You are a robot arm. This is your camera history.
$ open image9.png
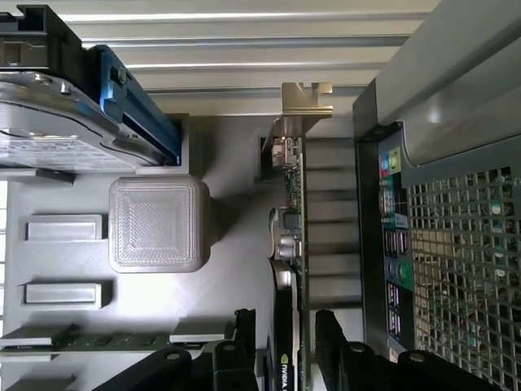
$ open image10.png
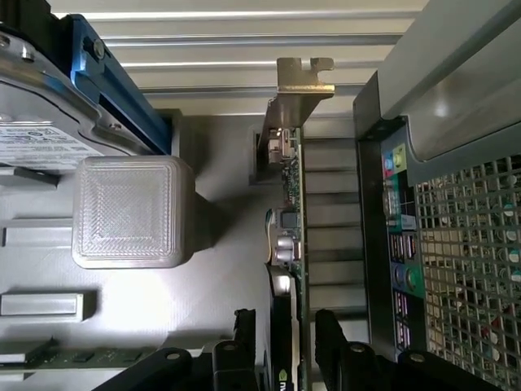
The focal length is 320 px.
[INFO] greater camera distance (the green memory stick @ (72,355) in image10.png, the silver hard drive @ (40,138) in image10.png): green memory stick
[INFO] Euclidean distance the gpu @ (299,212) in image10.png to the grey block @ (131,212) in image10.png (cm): 8.2
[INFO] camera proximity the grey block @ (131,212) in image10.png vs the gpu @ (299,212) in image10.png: grey block
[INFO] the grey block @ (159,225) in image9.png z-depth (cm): 9.4
